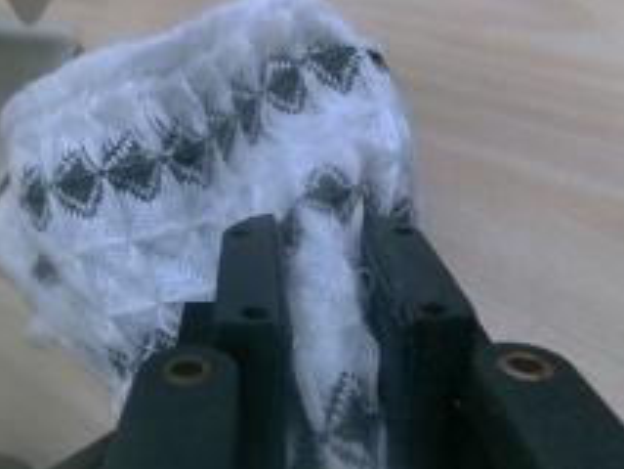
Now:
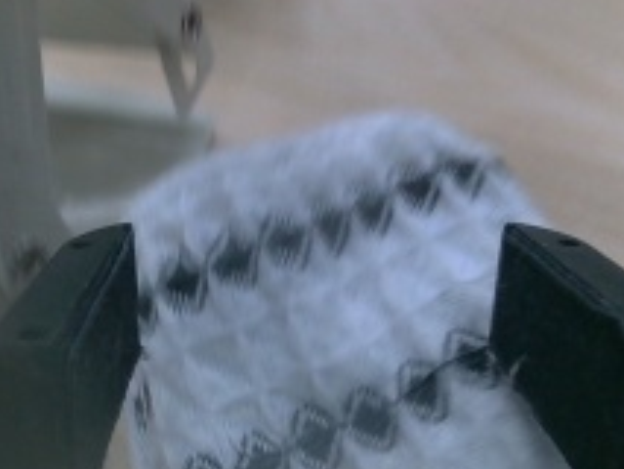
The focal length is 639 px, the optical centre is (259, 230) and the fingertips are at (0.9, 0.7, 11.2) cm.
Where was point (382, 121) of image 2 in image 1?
[258, 7]
